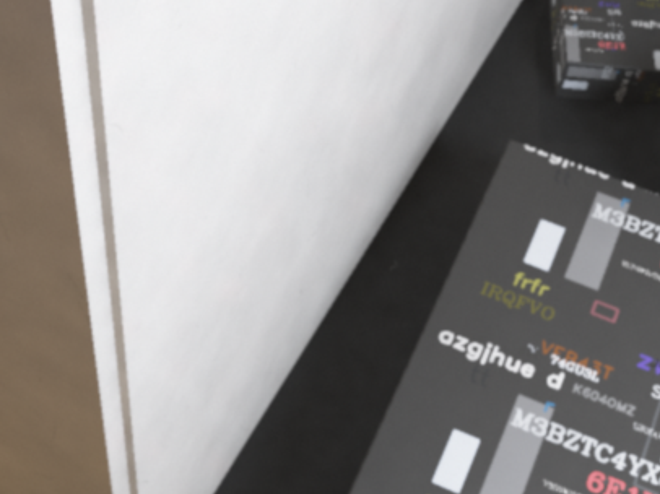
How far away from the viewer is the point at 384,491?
1.733ft

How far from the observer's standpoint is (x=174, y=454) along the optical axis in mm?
492

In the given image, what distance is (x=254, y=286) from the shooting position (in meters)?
0.492

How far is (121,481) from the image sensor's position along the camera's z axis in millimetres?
458

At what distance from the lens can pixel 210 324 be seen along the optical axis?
1.510ft

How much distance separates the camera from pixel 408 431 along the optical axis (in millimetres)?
543

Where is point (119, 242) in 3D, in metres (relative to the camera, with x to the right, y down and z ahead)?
(-0.053, -0.001, 0.348)

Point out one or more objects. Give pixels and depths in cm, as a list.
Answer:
- box (628, 36): 70.5 cm

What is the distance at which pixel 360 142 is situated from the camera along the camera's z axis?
1.787 feet

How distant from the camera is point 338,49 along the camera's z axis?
17.99 inches
